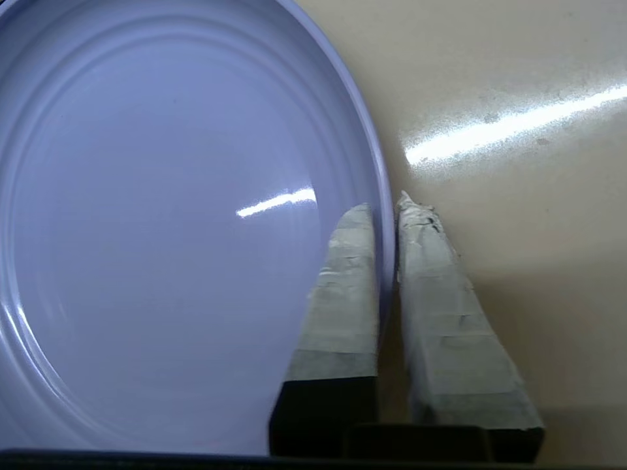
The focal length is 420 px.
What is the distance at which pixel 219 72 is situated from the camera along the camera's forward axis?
6.74 inches

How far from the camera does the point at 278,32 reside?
15.5cm

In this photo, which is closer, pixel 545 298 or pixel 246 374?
pixel 545 298

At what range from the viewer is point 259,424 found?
159 mm

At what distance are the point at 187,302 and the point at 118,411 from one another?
0.055 metres

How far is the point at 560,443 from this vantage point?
123 millimetres

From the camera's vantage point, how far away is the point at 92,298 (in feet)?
0.628

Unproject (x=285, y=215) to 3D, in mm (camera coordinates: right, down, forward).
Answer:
(-10, -8, 166)

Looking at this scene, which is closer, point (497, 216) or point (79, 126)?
point (497, 216)

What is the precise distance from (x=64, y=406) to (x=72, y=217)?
0.081 meters

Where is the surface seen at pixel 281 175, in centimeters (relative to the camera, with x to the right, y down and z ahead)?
(-1.2, -2.3, 16.5)

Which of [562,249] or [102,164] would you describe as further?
[102,164]

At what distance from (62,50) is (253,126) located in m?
0.093

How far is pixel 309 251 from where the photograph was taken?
0.160 metres

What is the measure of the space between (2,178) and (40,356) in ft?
0.270

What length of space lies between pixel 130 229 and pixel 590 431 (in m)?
0.186

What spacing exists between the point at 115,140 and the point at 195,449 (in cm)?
13.1

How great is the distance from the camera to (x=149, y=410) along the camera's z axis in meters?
0.178

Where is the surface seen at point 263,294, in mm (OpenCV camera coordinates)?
(-19, 23, 168)

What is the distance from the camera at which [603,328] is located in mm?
120

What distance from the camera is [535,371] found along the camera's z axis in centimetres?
12.7
